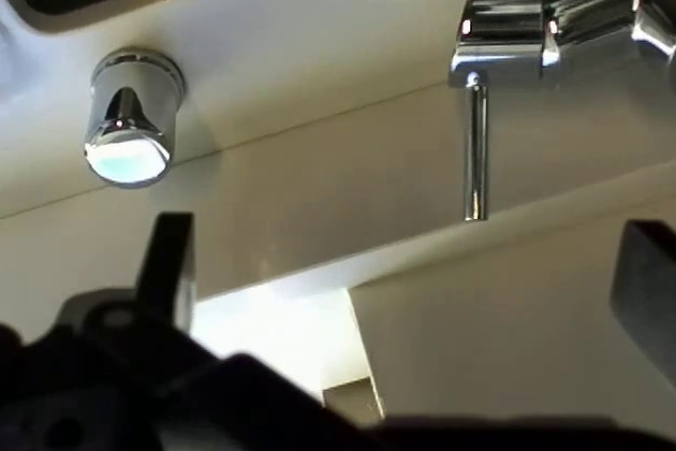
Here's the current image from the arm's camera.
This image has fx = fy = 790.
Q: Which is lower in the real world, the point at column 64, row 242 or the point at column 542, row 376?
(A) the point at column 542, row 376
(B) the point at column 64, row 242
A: B
